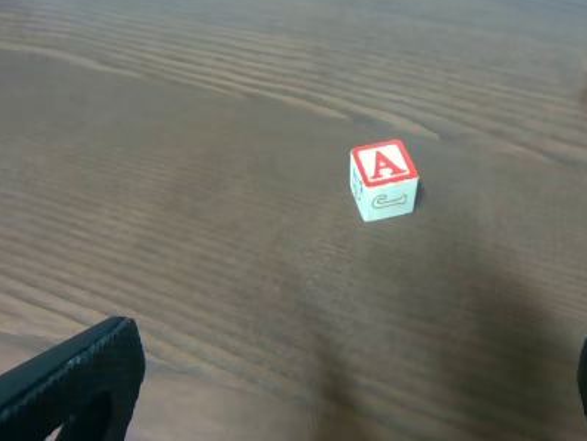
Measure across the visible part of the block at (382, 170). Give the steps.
Physical size ≈ 4.1 cm
Opposite edges: (377, 144), (391, 216)
Size in pixels = √((391 − 377)² + (216 − 144)²) = 73 px
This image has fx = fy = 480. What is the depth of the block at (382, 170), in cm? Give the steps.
Depth = focal length × physical size / size in pixels = 480 × 4.1 / 73 = 27.0 cm
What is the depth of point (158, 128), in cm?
31.4
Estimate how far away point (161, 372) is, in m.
0.211
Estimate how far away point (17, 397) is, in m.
0.063
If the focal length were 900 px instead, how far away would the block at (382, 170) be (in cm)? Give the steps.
Depth = focal length × physical size / size in pixels = 900 × 4.1 / 73 = 50.5 cm
